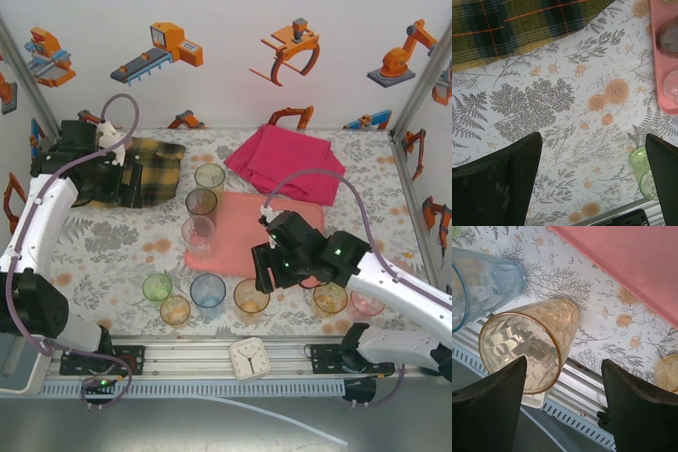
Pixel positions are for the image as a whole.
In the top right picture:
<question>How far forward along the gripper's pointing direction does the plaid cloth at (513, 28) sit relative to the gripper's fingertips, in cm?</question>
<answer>17.8 cm</answer>
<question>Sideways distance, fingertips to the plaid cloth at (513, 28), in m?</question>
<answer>left: 0.115 m</answer>
